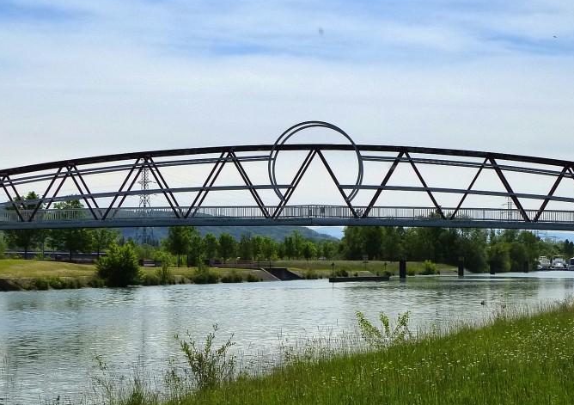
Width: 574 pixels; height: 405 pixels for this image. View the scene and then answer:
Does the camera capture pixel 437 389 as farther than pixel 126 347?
No

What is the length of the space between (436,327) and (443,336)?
4.00m

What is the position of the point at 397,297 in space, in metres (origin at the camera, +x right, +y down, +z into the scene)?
(9.41, 8.13, 75.69)

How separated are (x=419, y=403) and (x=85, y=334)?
31.7m

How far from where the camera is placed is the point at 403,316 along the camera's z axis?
26.9 m

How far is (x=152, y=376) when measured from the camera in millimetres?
26231

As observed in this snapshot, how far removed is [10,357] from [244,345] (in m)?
8.79

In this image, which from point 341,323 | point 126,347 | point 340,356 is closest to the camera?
point 340,356

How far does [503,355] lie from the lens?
1925 cm

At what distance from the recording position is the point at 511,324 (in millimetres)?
28513

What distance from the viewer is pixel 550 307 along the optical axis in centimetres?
3705

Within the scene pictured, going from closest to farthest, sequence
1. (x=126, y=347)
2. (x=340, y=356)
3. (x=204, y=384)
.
(x=204, y=384)
(x=340, y=356)
(x=126, y=347)

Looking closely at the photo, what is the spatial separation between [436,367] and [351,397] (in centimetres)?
331

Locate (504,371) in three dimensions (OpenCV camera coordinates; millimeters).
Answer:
(4132, 3215, 16776)

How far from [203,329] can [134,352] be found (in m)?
10.8

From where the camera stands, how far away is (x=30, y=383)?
26.1 metres

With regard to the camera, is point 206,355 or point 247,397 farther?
point 206,355

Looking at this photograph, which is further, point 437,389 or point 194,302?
point 194,302

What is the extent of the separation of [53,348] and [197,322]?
14362 mm

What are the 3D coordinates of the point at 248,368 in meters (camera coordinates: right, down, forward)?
(-1.07, 4.71, 25.46)

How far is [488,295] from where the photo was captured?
74.8m

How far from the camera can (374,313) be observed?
5423cm

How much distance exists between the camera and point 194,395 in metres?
19.4
